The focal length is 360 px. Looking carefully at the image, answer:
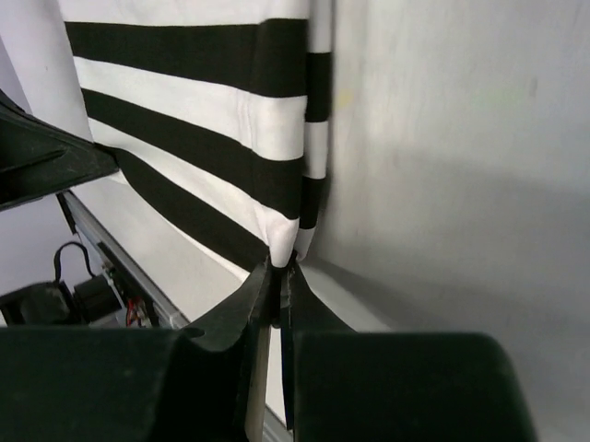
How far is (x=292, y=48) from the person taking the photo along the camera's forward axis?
4.09 inches

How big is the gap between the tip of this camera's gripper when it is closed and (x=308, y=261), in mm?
16

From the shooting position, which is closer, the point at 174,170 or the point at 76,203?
the point at 174,170

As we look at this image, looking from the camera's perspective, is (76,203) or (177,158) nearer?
(177,158)

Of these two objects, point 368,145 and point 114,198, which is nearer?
point 368,145

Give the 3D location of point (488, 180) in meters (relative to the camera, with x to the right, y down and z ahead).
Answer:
(0.047, -0.011, 0.088)

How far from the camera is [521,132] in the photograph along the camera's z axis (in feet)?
0.26

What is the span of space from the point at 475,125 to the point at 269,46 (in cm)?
6.2

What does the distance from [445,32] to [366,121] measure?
0.03 metres

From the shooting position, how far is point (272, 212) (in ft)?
0.42

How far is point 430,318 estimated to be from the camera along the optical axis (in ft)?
0.39

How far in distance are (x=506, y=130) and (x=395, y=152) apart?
1.19 inches

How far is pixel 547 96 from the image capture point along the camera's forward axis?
72mm

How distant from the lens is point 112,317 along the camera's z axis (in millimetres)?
555

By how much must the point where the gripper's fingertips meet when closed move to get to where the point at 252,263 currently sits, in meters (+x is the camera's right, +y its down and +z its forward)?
(-0.014, 0.001, 0.017)

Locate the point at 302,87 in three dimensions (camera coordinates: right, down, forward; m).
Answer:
(0.002, -0.042, 0.109)

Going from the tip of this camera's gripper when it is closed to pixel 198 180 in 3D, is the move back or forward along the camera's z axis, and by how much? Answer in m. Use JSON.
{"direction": "forward", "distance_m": 0.033}

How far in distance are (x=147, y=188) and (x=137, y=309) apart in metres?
0.34

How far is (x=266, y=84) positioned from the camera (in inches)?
4.32

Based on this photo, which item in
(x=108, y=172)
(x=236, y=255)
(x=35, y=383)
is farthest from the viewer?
(x=108, y=172)

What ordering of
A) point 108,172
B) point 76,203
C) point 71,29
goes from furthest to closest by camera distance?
point 76,203
point 108,172
point 71,29

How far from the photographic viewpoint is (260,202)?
13.4 cm

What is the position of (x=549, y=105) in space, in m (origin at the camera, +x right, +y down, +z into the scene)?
(0.052, -0.025, 0.073)

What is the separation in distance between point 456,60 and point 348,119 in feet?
0.12

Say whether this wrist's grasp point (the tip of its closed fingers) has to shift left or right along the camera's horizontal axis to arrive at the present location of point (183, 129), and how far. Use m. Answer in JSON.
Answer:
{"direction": "left", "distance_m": 0.048}

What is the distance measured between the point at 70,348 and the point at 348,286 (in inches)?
4.80

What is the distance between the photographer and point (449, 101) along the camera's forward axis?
3.44 inches
